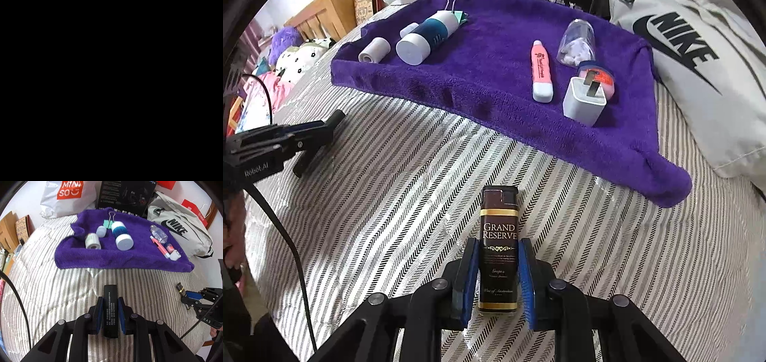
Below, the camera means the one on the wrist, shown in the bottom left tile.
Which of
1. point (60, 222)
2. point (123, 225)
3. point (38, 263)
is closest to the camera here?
point (38, 263)

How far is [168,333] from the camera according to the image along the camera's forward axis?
49 millimetres

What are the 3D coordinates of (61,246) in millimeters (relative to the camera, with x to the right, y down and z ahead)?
(-79, -50, 116)

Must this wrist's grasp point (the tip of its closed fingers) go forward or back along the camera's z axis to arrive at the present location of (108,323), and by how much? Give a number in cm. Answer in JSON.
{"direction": "back", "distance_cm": 2.9}

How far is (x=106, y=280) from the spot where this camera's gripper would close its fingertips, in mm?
34

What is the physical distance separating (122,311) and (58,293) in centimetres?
10.2

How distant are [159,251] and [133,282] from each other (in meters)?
0.145

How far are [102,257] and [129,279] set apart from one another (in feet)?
0.210

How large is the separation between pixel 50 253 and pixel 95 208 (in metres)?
0.288

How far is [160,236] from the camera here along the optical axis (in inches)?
8.79

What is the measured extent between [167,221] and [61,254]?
404 millimetres

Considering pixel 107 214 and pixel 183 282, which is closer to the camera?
pixel 183 282

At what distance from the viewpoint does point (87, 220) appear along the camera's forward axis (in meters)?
0.200

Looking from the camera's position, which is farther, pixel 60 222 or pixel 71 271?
pixel 60 222

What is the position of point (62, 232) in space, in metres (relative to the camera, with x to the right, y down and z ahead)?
(-0.132, -0.125, 0.188)

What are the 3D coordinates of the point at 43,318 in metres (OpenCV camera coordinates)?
(-0.105, 0.065, 0.092)

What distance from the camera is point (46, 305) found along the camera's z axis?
10.5 cm

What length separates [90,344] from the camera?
9.0cm

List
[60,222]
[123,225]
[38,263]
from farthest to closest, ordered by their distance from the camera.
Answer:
[60,222] > [123,225] > [38,263]

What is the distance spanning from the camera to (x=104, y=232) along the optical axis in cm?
18.0

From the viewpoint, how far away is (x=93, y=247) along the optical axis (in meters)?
0.147

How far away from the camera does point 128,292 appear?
14.2 centimetres

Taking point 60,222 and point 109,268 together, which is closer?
point 109,268

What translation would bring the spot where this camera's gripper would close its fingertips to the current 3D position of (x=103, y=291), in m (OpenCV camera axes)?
(-0.011, -0.013, 0.005)

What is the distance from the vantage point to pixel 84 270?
0.146 metres

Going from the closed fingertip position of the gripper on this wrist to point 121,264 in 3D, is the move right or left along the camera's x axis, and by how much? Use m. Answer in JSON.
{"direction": "right", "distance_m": 0.019}

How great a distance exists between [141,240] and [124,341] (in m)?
0.245
